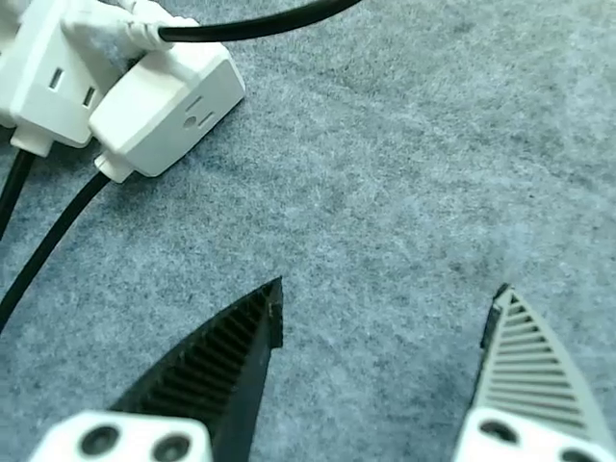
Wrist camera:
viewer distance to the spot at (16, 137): 0.148 m
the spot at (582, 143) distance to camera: 0.145 m
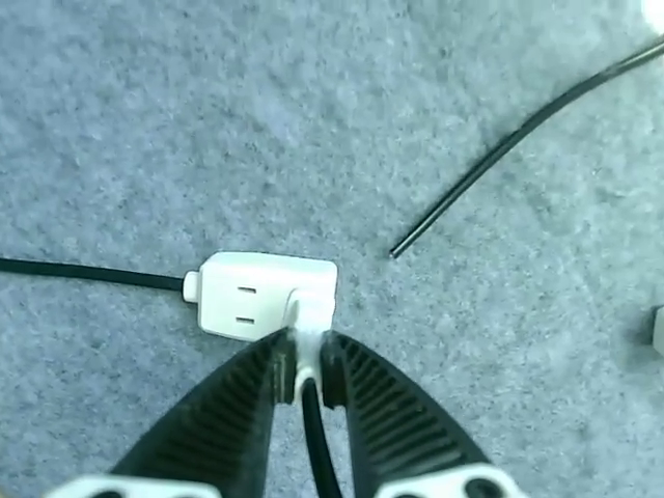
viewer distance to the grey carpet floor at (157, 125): 0.166 m
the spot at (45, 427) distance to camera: 0.197 m
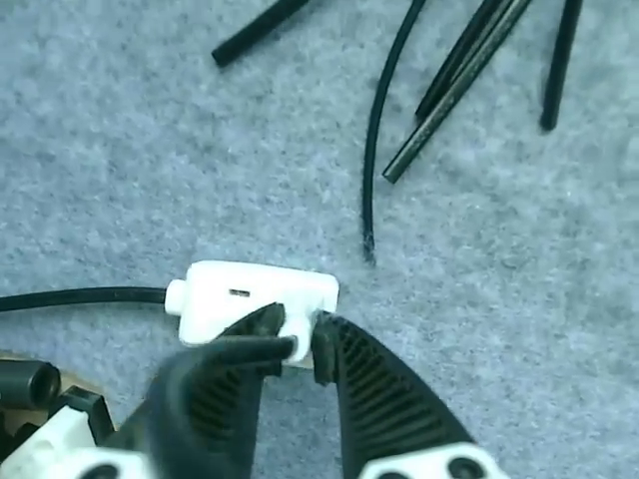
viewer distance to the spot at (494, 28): 0.103 m
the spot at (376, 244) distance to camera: 0.123 m
